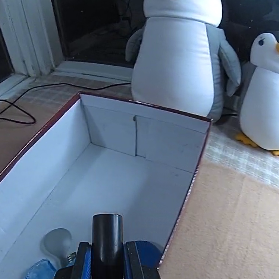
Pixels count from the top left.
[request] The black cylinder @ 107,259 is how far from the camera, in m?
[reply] 0.099 meters
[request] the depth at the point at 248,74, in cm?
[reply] 35.1 centimeters
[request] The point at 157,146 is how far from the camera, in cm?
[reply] 33.4 centimeters
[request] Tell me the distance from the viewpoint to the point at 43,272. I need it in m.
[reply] 0.210 meters
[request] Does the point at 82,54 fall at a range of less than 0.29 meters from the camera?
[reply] no
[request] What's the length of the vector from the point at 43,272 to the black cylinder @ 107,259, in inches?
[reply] 6.6 inches
